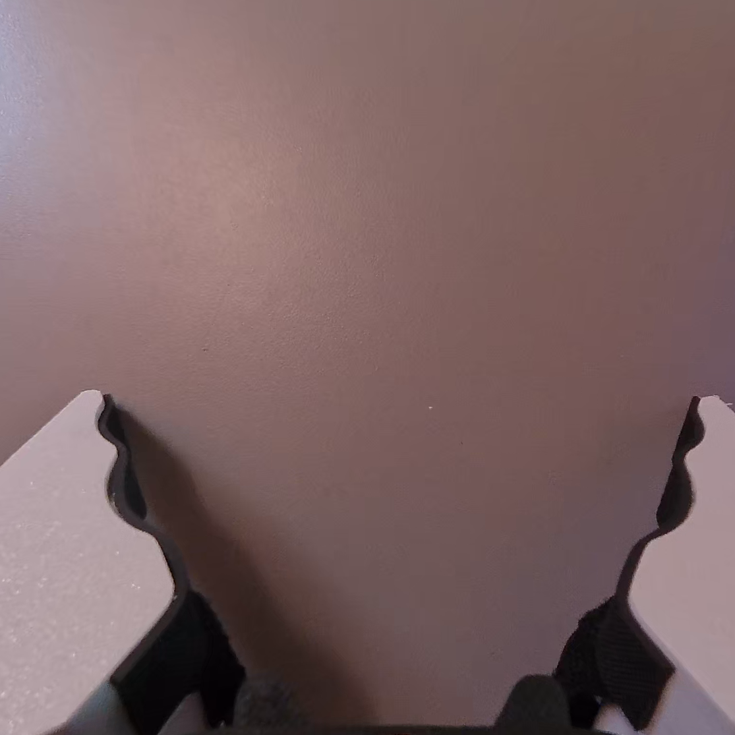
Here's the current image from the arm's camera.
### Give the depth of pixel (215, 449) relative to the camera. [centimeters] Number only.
13.4

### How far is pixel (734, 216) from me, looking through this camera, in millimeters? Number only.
141

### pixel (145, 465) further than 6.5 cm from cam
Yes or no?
yes

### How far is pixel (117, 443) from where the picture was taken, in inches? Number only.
4.0

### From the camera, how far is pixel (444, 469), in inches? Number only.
5.1

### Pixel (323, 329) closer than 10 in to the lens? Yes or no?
yes

